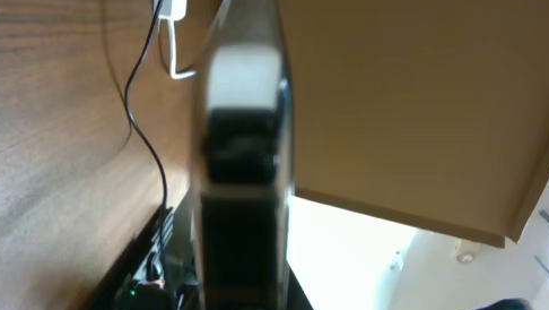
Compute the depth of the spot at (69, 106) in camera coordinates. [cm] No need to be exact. 31
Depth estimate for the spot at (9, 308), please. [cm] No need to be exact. 29
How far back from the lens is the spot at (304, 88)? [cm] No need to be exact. 82
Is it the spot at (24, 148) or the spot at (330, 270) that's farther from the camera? spot at (330, 270)
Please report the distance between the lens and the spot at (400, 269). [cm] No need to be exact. 265
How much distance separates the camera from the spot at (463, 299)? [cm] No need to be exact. 274
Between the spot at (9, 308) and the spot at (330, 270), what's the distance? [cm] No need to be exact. 262
